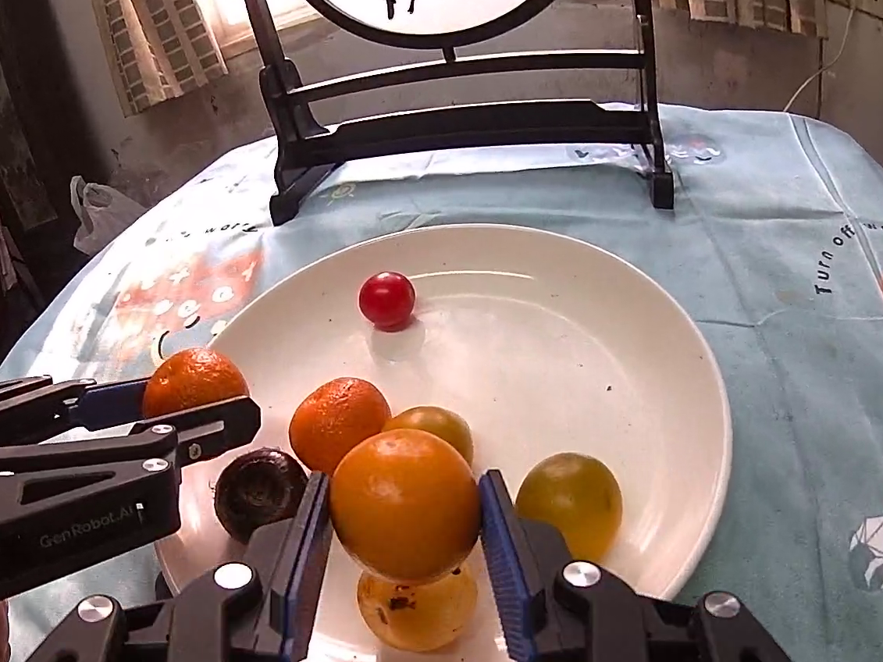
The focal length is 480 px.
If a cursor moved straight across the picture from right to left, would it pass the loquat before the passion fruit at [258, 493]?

yes

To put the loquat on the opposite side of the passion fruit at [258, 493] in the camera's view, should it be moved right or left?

left

